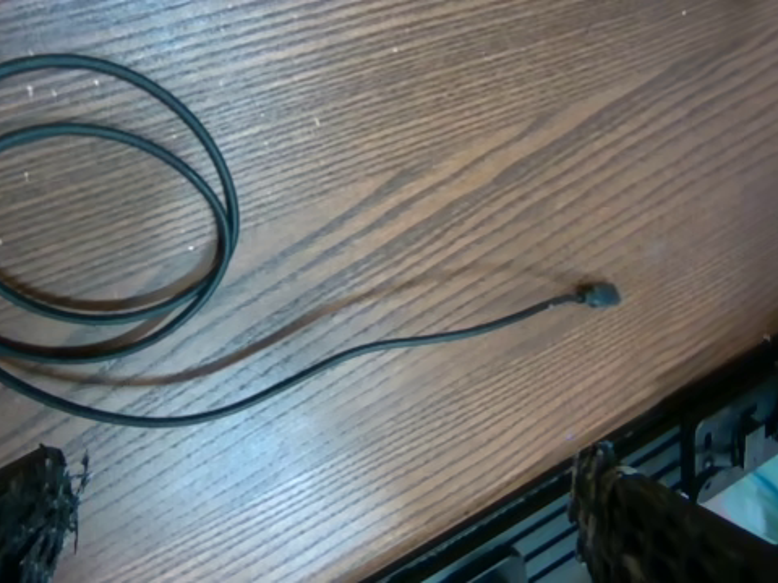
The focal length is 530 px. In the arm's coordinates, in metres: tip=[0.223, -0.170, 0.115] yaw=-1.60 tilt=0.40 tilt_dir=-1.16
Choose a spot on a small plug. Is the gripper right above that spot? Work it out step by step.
Small plug: at (597, 293)
Going straight down, the gripper lands at: (215, 292)
Gap right in the picture ≈ 0.199 m
Gap up in the picture ≈ -0.018 m
Picture right, in the arm's axes = (cos(yaw), sin(yaw)) = (cos(-1.60), sin(-1.60)) = (-0.029, -1.000)
Picture up, in the arm's axes = (-sin(yaw), cos(yaw)) = (1.000, -0.029)
Move = gap right × picture right + gap up × picture up = 0.199 × (-0.029, -1.000) + (-0.018) × (1.000, -0.029) = (-0.024, -0.198) m
New position = tip + move = (0.223, -0.170) + (-0.024, -0.198) = (0.199, -0.368) m
Length of the move = √((-0.024)² + (-0.198)²) = 0.199 m
Lined up (within 0.02 m)? 0.199 ≥ 0.02, so no
